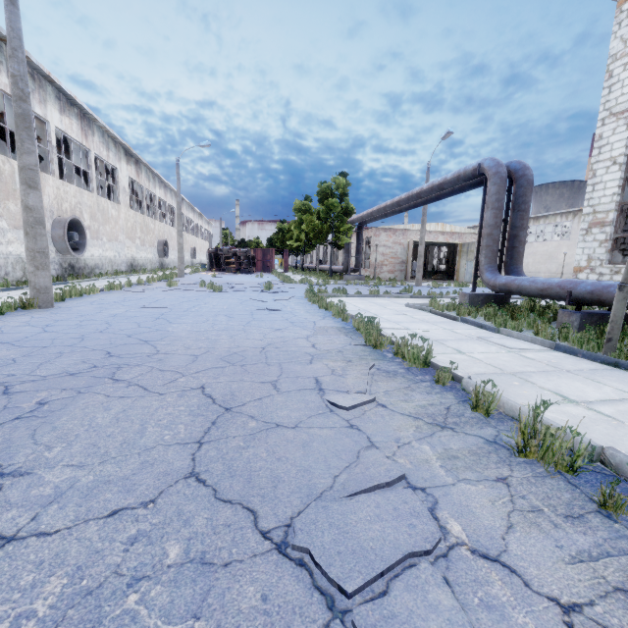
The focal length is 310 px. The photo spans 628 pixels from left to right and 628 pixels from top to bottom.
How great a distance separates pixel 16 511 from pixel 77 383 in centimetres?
216

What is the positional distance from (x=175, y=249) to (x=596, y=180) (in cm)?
4121

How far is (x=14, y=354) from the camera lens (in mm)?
4629

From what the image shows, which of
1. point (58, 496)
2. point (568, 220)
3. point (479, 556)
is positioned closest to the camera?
point (479, 556)

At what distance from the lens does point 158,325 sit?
23.0ft

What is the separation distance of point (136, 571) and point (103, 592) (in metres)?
0.14

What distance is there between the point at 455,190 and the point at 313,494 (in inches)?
599

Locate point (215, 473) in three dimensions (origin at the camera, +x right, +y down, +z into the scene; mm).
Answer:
(-694, 1122, 2209)

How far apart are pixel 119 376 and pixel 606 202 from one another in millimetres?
15428

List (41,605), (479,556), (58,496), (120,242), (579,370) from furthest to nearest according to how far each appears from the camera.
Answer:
(120,242) > (579,370) > (58,496) > (479,556) > (41,605)

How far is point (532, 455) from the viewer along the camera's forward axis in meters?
2.49

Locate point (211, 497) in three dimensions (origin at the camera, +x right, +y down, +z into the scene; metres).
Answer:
(-0.65, 1.16, 1.98)

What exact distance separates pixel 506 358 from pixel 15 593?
6070 mm

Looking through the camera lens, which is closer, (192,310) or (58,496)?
(58,496)

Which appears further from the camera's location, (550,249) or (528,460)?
(550,249)

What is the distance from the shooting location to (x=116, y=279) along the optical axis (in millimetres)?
20656

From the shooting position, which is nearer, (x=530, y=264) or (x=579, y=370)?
(x=579, y=370)

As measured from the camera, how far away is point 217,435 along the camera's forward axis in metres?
2.69

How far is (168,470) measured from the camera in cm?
222

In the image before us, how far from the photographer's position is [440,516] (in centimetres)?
190

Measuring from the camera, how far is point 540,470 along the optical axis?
237 cm

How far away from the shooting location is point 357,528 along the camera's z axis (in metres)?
1.75

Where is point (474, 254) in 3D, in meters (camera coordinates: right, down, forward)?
(14.76, -5.46, 28.89)
